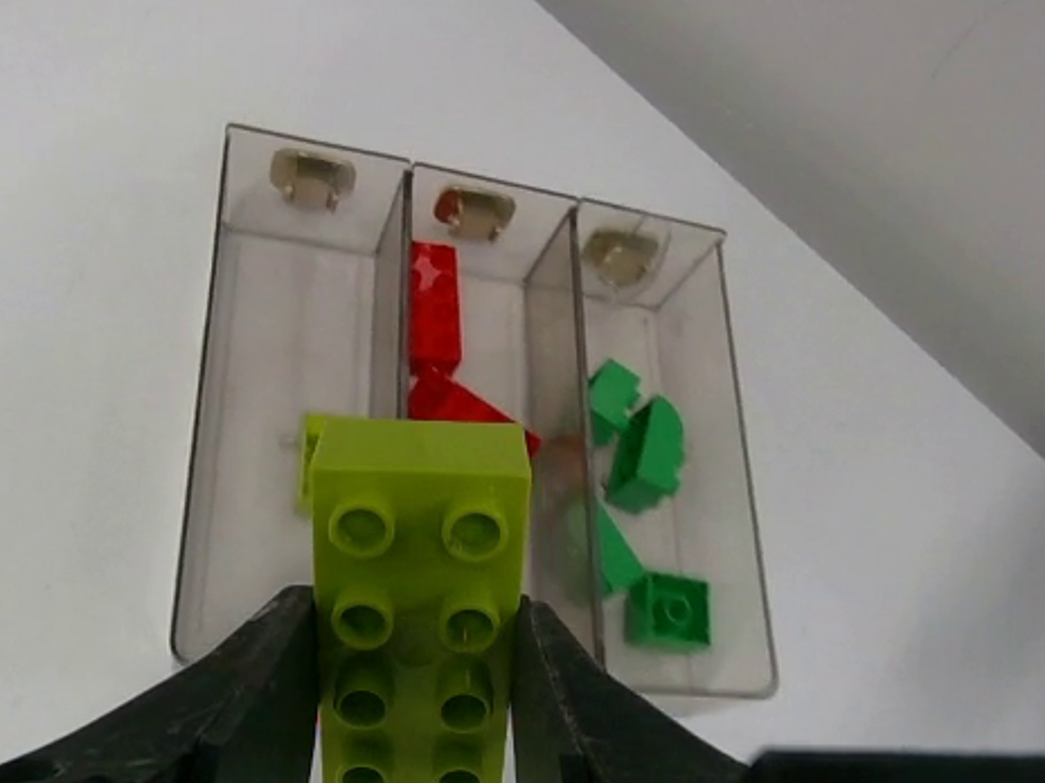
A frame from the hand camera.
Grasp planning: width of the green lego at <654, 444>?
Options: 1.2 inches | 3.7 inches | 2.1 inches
1.2 inches
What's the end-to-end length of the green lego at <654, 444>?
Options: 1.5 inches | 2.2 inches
2.2 inches
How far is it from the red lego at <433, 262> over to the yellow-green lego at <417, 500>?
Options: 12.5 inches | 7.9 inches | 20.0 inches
12.5 inches
